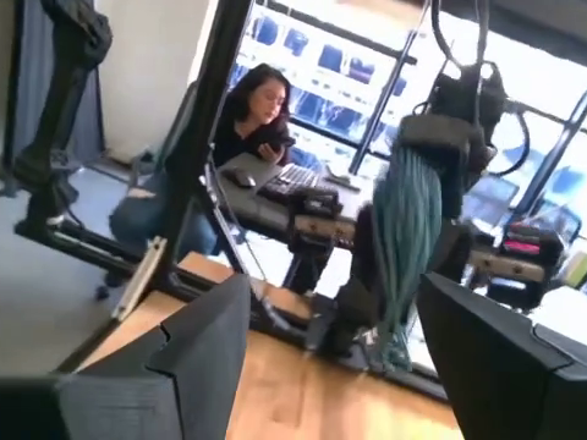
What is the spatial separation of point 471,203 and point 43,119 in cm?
326.9

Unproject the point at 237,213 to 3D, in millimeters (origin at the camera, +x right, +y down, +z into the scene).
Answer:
(-155, -19, 1114)

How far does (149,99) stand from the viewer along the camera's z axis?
336.5cm

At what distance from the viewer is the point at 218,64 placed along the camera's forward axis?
0.614 metres

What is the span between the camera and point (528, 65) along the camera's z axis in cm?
327.2

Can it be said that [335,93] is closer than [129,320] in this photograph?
No

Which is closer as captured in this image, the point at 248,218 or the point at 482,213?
the point at 248,218

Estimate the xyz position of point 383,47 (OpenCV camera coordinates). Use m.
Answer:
(0.781, -1.501, 3.398)

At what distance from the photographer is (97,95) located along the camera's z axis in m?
3.323

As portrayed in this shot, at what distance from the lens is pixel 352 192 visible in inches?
54.64

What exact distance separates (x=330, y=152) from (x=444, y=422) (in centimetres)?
318.2

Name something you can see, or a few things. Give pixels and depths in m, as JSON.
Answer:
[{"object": "desk", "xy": [258, 213], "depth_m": 1.141}]

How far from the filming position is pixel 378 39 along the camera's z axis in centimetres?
340.1

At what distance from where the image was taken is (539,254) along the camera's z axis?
25.5 centimetres

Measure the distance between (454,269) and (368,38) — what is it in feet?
11.749

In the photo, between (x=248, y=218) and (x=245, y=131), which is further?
(x=245, y=131)

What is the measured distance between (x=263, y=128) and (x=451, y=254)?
1.441 m

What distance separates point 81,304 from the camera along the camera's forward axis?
6.330 ft
